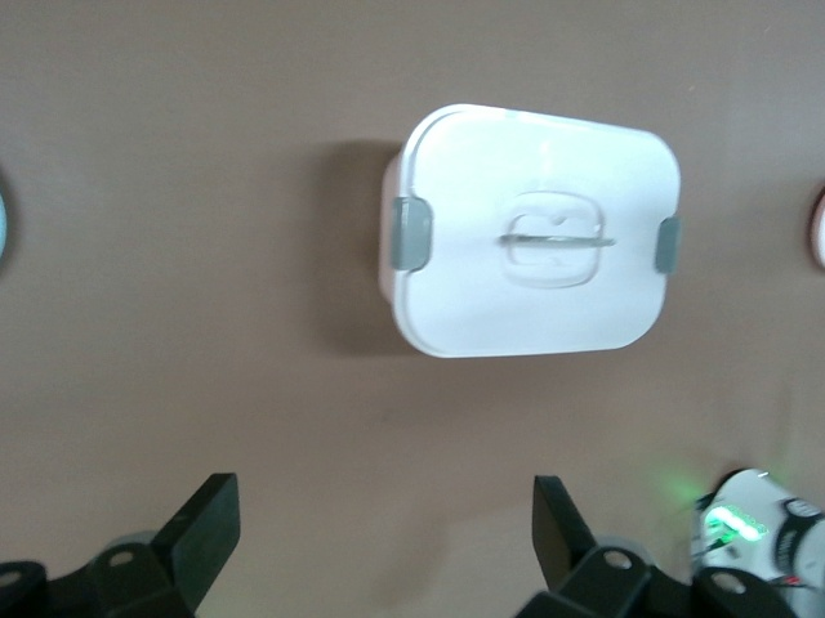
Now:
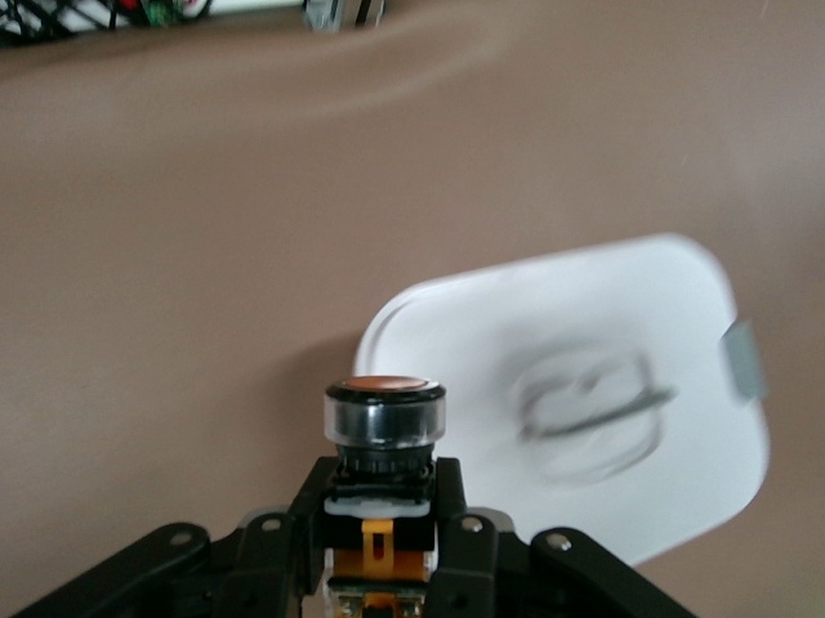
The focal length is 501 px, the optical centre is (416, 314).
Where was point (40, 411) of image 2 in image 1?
[138, 122]
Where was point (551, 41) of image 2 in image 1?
out of view
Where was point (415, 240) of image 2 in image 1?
[459, 80]
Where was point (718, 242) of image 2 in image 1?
[692, 167]
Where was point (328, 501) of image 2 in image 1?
on the gripper
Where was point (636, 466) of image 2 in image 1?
[571, 288]
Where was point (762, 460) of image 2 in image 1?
[655, 315]
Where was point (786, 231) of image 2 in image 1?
[747, 176]
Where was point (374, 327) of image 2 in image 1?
[426, 125]
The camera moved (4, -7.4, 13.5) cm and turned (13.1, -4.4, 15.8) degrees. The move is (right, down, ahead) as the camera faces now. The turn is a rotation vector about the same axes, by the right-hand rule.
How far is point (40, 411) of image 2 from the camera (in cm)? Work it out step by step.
Same point in image 1: (138, 122)
Lens distortion: small
Corrected for the turn = (138, 122) rotated by (-13.1, 4.4, -15.8) degrees = (173, 318)
Shift in x = 173 - 40 = 133 px
Pixels from centre = 173 - 416 = -243 px
Depth = (focal length · move right - pixels from centre · move ahead) / shift = (501 · 4 - (-243) · 13.5) / 133 = (2004 - (-3280.5)) / 133 = 5284.5 / 133 = 39.7 cm
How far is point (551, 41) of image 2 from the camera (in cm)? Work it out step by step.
Same point in image 1: out of view, so can't triangulate
Depth ≈ 57.7 cm
